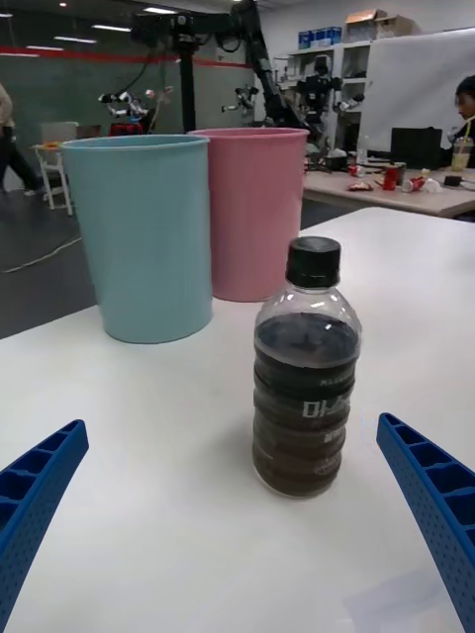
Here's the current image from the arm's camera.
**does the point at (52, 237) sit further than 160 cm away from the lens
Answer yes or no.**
Yes.

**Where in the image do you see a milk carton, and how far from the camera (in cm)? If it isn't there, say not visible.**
not visible

